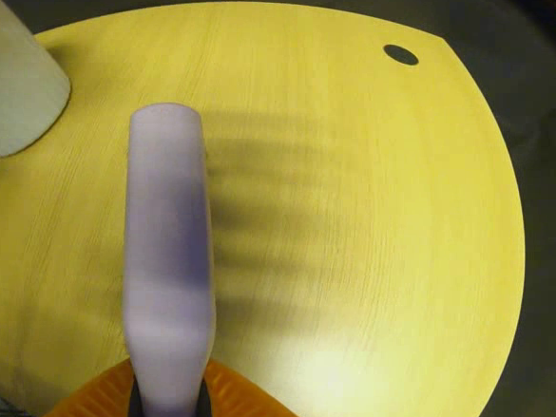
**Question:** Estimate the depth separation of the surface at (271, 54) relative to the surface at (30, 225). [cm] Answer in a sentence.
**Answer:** It's 6.6 centimetres deeper.

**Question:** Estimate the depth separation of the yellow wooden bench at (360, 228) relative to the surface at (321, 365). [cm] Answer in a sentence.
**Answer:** It's 2.8 centimetres deeper.

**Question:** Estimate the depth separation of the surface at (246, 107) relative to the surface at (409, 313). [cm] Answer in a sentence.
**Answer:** It's 3.7 centimetres deeper.

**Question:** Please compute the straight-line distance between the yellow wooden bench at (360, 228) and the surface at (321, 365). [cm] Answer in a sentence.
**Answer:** I'd say 10.4 centimetres.

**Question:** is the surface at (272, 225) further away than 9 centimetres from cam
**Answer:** yes

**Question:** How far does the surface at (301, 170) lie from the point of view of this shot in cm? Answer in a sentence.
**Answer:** The camera is 21.4 centimetres from the surface at (301, 170).

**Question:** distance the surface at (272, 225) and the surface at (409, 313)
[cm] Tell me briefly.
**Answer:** Looks like 12.4 centimetres.

